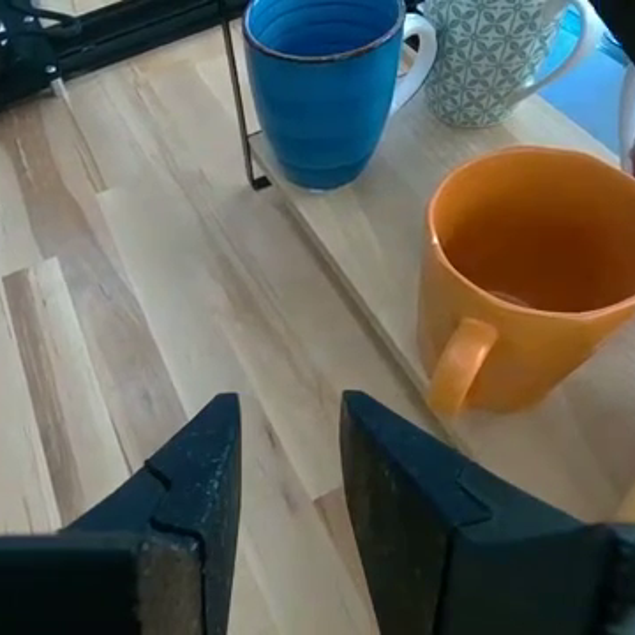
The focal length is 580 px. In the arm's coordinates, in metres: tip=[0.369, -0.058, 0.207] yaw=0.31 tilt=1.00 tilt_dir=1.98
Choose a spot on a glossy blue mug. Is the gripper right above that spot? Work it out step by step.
Glossy blue mug: at (330, 112)
Spot straight below the gripper: (323, 612)
Error right in the picture ≈ 0.026 m
Error up in the picture ≈ 0.224 m
Picture right, in the arm's axes = (cos(yaw), sin(yaw)) = (cos(0.31), sin(0.31)) = (0.952, 0.305)
Picture up, in the arm's axes = (-sin(yaw), cos(yaw)) = (-0.305, 0.952)
Move = error right × picture right + error up × picture up = 0.026 × (0.952, 0.305) + 0.224 × (-0.305, 0.952) = (-0.044, 0.221) m
Target = tip + move = (0.369, -0.058) + (-0.044, 0.221) = (0.325, 0.163) m
Length of the move = √((-0.044)² + 0.221²) = 0.225 m
Lined up (within 0.02 m)? 0.225 ≥ 0.02, so no
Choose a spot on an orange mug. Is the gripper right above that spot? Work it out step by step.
Orange mug: at (551, 235)
Spot straight below the gripper: (323, 612)
Error right in the picture ≈ 0.118 m
Error up in the picture ≈ 0.136 m
Picture right, in the arm's axes = (cos(yaw), sin(yaw)) = (cos(0.31), sin(0.31)) = (0.952, 0.305)
Picture up, in the arm's axes = (-sin(yaw), cos(yaw)) = (-0.305, 0.952)
Move = error right × picture right + error up × picture up = 0.118 × (0.952, 0.305) + 0.136 × (-0.305, 0.952) = (0.071, 0.165) m
Target = tip + move = (0.369, -0.058) + (0.071, 0.165) = (0.440, 0.107) m
Length of the move = √(0.071² + 0.165²) = 0.180 m
Lined up (within 0.02 m)? 0.180 ≥ 0.02, so no
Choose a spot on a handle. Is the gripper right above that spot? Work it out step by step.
Handle: at (471, 341)
Spot straight below the gripper: (323, 612)
Error right in the picture ≈ 0.064 m
Error up in the picture ≈ 0.068 m
Picture right, in the arm's axes = (cos(yaw), sin(yaw)) = (cos(0.31), sin(0.31)) = (0.952, 0.305)
Picture up, in the arm's axes = (-sin(yaw), cos(yaw)) = (-0.305, 0.952)
Move = error right × picture right + error up × picture up = 0.064 × (0.952, 0.305) + 0.068 × (-0.305, 0.952) = (0.040, 0.084) m
Target = tip + move = (0.369, -0.058) + (0.040, 0.084) = (0.409, 0.026) m
Length of the move = √(0.040² + 0.084²) = 0.093 m
Lined up (within 0.02 m)? 0.093 ≥ 0.02, so no
